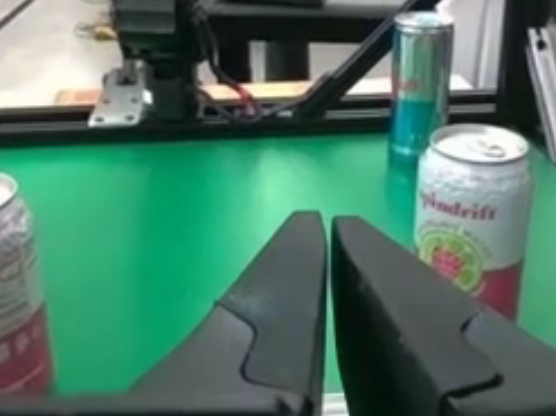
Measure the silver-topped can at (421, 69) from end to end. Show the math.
True size ≈ 13.1 cm
Endpoints: (417, 156), (424, 12)
Size in the image = sqrt((424 - 417)^2 + (156 - 12)^2) = 144 px
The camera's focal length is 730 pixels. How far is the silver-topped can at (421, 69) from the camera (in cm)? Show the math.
Depth = focal length * true size / size in the image = 730 * 13.1 / 144 = 66.4 cm
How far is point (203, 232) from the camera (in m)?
0.570
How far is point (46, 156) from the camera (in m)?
0.713
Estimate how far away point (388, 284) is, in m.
0.080
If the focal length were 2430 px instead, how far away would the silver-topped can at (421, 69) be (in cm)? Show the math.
Depth = focal length * true size / size in the image = 2430 * 13.1 / 144 = 221.1 cm
